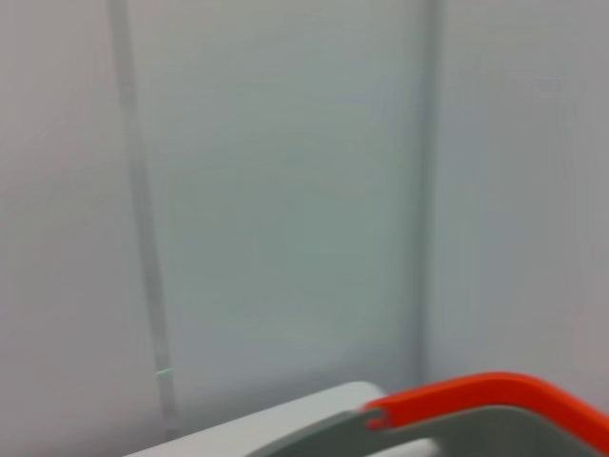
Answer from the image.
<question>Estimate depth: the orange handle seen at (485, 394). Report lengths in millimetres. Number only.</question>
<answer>446</answer>
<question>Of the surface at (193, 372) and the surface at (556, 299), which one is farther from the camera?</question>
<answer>surface at (193, 372)</answer>
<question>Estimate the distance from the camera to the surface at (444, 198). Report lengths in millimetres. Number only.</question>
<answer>668</answer>
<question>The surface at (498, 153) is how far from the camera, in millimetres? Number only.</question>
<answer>574</answer>
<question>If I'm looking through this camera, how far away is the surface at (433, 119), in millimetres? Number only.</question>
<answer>665</answer>
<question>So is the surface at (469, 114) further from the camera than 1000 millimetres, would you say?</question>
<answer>No</answer>
